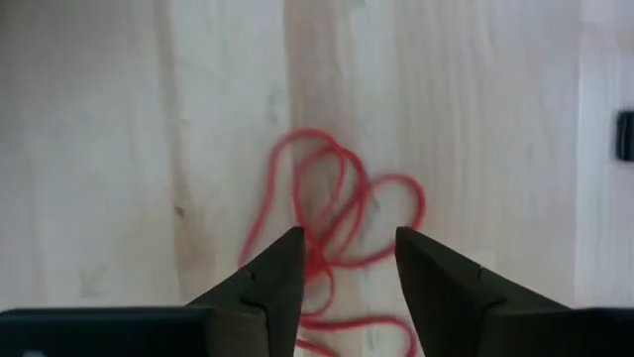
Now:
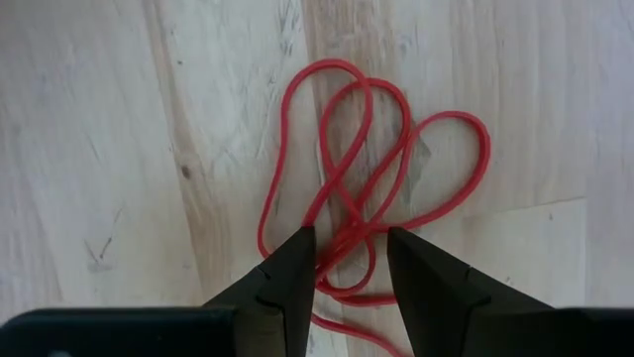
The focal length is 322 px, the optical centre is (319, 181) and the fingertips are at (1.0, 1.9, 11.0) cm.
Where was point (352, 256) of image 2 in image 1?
[314, 287]
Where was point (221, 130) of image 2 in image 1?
[215, 178]
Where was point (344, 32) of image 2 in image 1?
[319, 110]
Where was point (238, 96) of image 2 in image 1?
[231, 152]
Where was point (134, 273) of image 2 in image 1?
[120, 299]
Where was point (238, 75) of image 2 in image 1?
[233, 136]
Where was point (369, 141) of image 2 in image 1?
[333, 194]
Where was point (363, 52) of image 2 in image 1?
[332, 125]
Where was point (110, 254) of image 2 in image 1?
[100, 282]
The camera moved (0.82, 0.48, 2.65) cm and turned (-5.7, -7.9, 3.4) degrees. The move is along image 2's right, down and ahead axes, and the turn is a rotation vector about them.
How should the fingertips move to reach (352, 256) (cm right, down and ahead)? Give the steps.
Same point in image 1: (314, 287)
Lens distortion: small, but there's too little parallax to triangulate reliably
Depth ≈ 11.8 cm
Right of the camera = (x - centre x) × depth / focal length = (352 - 319) × 11.8 / 322 = 1.2 cm
Down from the camera = (y - centre y) × depth / focal length = (256 - 181) × 11.8 / 322 = 2.7 cm
Offset = (right, down, depth) - fingertips = (1.2, 2.7, 11.8) - (1.0, 1.9, 11.0) = (0.2, 0.8, 0.8) cm
Between the fingers? maybe
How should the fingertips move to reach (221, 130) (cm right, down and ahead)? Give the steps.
Same point in image 1: (215, 178)
Lens distortion: small
Without the rotation = (215, 178) rotated by (5.7, 7.9, -3.4) degrees = (261, 151)
Shift in x = 261 - 221 = 40 px
Pixels from centre = 261 - 319 = -58 px
Depth = (focal length × move right - pixels from centre × move ahead) / shift = (322 × 0.82 - (-58) × 2.65) / 40 = (264.04 - (-153.7)) / 40 = 417.74 / 40 = 10.4 cm
Right of the camera = (x - centre x) × depth / focal length = (221 - 319) × 10.4 / 322 = -3.2 cm
Down from the camera = (y - centre y) × depth / focal length = (130 - 181) × 10.4 / 322 = -1.6 cm
Offset = (right, down, depth) - fingertips = (-3.2, -1.6, 10.4) - (1.0, 1.9, 11.0) = (-4.2, -3.5, -0.6) cm
Between the fingers? no
